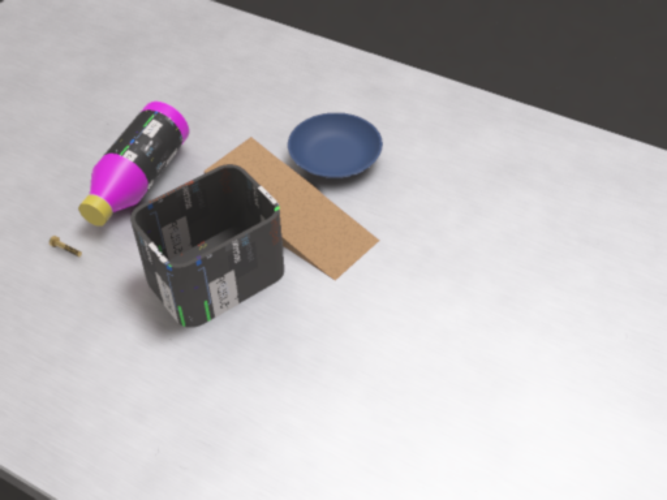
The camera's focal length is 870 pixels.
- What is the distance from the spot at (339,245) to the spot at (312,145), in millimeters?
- About 149mm
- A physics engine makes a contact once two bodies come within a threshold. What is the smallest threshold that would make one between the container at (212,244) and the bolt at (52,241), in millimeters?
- About 71mm
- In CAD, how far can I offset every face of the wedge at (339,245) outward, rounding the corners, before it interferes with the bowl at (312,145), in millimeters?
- About 12mm
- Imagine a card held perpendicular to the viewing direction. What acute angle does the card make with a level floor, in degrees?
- About 41°
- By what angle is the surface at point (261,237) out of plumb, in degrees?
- About 0°
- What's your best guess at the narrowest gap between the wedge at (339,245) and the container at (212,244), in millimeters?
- About 5mm
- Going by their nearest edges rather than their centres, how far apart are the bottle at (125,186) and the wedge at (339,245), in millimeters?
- About 50mm
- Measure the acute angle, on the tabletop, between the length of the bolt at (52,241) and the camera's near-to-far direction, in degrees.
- About 58°
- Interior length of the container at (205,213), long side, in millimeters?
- About 109mm
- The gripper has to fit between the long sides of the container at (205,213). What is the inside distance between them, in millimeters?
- About 79mm
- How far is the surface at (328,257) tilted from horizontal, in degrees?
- About 12°
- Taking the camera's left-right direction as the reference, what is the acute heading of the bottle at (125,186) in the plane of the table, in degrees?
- About 68°
